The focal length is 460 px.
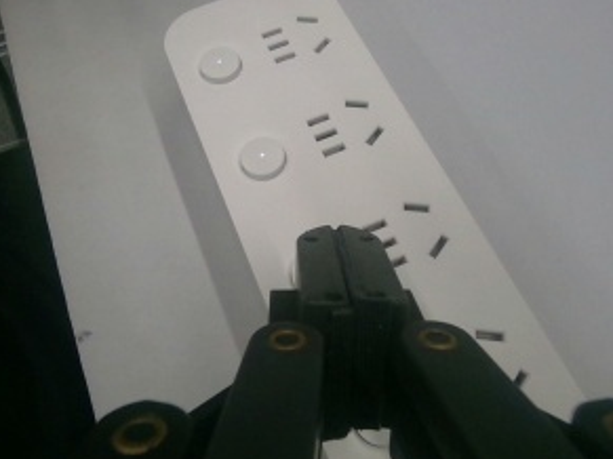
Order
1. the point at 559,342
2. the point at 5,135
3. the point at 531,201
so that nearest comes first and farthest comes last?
1. the point at 559,342
2. the point at 531,201
3. the point at 5,135

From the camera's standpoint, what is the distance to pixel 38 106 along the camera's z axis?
0.649ft

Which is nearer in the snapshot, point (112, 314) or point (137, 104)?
point (112, 314)

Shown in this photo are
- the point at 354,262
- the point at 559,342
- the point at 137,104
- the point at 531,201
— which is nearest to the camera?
the point at 354,262

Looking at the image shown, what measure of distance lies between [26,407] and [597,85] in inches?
10.67

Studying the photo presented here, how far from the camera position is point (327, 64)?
6.44 inches

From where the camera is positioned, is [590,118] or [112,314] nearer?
[112,314]

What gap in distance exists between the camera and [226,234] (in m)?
0.172

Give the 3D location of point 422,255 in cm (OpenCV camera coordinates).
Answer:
(3.4, 0.8, 13.5)

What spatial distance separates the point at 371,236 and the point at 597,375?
0.107m

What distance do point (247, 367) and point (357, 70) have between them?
12.7 cm

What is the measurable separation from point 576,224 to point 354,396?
13.5 cm

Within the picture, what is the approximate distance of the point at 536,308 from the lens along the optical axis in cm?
16.0

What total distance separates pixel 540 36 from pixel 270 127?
0.451ft

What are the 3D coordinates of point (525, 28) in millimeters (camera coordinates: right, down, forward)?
(98, -90, 210)

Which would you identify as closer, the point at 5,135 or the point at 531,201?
the point at 531,201

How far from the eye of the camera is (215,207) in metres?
0.177

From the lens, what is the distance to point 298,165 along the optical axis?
148mm

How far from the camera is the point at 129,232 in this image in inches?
6.81

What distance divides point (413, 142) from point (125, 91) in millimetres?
130

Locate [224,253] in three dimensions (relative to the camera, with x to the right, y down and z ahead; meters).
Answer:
(-0.031, 0.009, 0.169)

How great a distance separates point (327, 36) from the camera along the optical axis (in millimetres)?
169

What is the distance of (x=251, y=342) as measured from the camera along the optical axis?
0.069m
